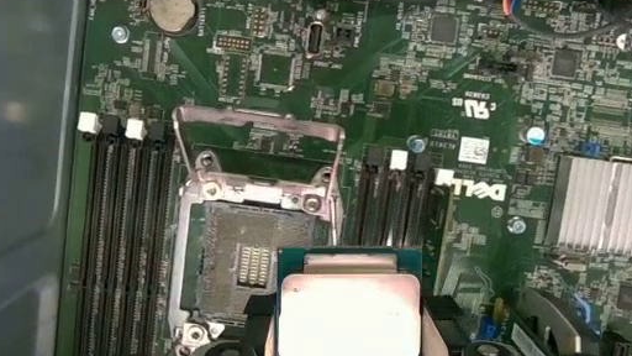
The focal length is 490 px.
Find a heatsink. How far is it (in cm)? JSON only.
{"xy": [607, 200], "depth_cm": 22.2}
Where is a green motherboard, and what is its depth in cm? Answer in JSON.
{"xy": [464, 110], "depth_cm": 22.8}
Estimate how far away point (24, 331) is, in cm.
21.6
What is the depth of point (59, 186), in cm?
22.4
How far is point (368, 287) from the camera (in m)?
0.14
